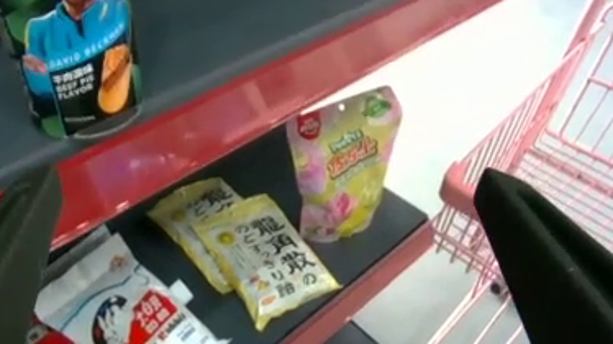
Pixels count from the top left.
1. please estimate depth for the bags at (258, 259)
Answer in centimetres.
The bags at (258, 259) lies at roughly 71.1 cm from the camera.
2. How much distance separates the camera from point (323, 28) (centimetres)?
Relative to the camera, point (323, 28) sits at a depth of 39.3 cm.
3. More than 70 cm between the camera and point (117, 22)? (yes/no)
no
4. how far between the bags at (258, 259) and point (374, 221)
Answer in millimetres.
Taking depth into account, the bags at (258, 259) and point (374, 221) are 198 mm apart.
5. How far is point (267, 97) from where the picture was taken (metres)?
The camera sees point (267, 97) at a depth of 0.364 m.
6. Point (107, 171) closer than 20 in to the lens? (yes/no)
yes
